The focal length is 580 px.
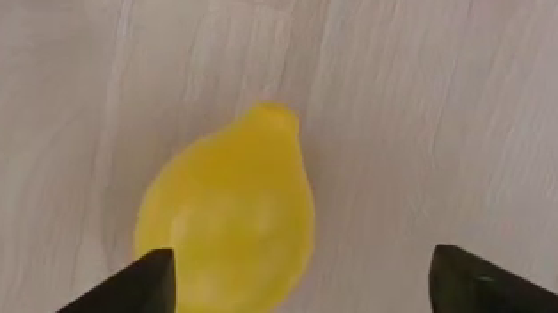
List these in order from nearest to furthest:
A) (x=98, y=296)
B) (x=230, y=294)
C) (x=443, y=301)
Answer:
(x=98, y=296) < (x=443, y=301) < (x=230, y=294)

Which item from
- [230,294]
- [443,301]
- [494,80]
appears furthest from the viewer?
[494,80]

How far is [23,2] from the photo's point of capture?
0.146m

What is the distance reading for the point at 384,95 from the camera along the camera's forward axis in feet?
0.512

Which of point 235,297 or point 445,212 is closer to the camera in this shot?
point 235,297

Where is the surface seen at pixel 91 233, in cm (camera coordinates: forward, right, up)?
(15.6, -5.2, -2.1)

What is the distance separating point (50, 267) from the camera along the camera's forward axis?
0.156 metres

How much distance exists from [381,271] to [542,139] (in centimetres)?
5.6

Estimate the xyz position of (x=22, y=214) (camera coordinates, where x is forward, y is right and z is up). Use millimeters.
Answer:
(153, -71, -16)

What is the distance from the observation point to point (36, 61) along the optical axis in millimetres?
148

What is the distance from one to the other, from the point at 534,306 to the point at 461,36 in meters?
0.092

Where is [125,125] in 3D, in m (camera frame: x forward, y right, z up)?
(0.153, -0.042, 0.008)

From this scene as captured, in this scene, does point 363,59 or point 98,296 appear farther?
point 363,59

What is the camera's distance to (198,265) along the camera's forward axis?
5.28 inches

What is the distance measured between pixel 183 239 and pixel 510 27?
3.96 inches

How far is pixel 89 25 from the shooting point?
149 millimetres

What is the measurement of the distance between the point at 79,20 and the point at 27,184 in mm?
46

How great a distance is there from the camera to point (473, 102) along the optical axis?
157 mm

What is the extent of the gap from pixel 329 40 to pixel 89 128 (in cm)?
6.8

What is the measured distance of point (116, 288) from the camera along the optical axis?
0.085 meters

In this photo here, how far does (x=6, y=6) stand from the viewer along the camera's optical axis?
0.146 m
